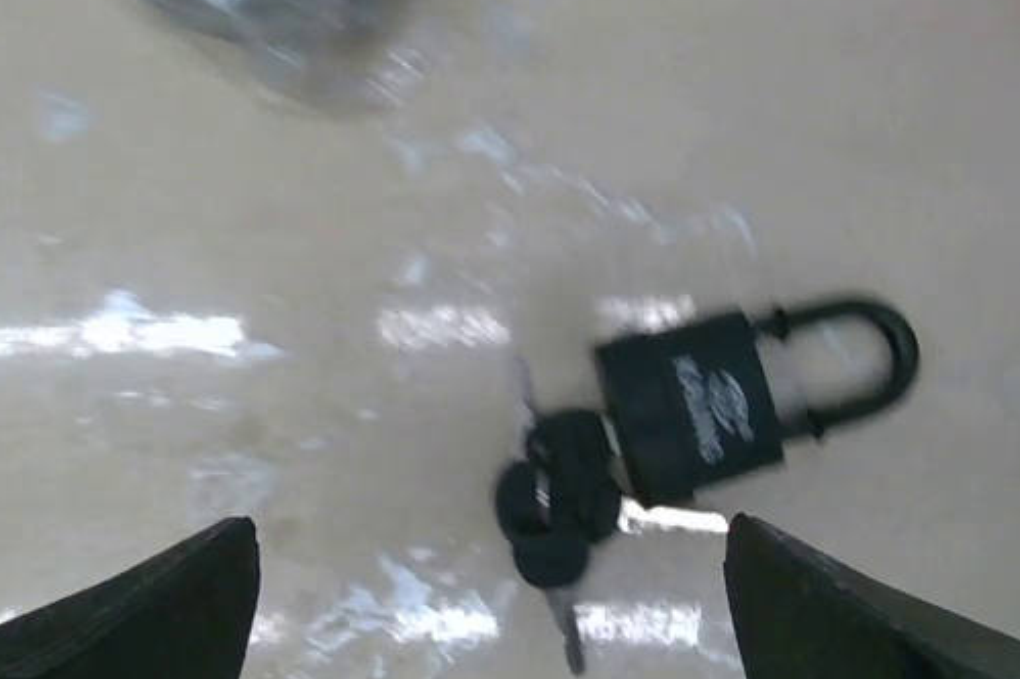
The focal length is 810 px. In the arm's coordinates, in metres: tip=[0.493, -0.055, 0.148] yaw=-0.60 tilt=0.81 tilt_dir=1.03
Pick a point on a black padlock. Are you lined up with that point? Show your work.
Black padlock: at (691, 410)
Going straight down, the gripper lands at: (513, 466)
Gap right in the image ≈ 0.055 m
Gap up in the image ≈ 0.019 m
Image right, in the arm's axes = (cos(yaw), sin(yaw)) = (cos(-0.60), sin(-0.60)) = (0.825, -0.565)
Image up, in the arm's axes = (-sin(yaw), cos(yaw)) = (0.565, 0.825)
Move = gap right * image right + gap up * image up = 0.055 * (0.825, -0.565) + 0.019 * (0.565, 0.825) = (0.056, -0.015) m
Target = tip + move = (0.493, -0.055) + (0.056, -0.015) = (0.549, -0.070) m
Length of the move = sqrt(0.056^2 + (-0.015)^2) = 0.058 m
Lined up (within 0.02 m)? 0.058 >= 0.02, so no
